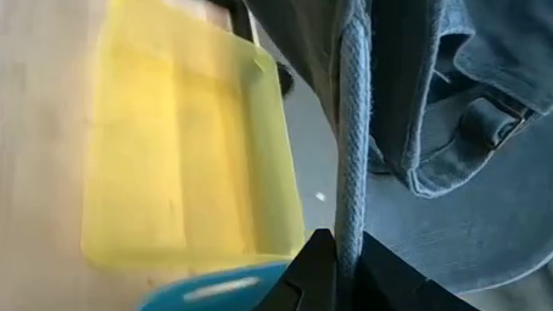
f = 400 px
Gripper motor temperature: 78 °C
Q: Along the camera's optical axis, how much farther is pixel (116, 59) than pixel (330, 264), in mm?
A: Around 346 mm, I think.
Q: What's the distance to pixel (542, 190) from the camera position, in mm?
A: Close to 167 mm.
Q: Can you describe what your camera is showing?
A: A dark gripper holds a piece of blue-grey fabric with stitched seams, next to a yellow tray-like container and part of a blue object on a pale wooden-looking surface.
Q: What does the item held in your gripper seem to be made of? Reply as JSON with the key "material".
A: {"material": "denim fabric"}
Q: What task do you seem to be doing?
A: Picking up or moving a fabric item
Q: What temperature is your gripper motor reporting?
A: The gripper motor is reporting 78 °C.
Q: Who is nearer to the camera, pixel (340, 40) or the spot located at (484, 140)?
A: Pixel (340, 40) is closer to the camera.
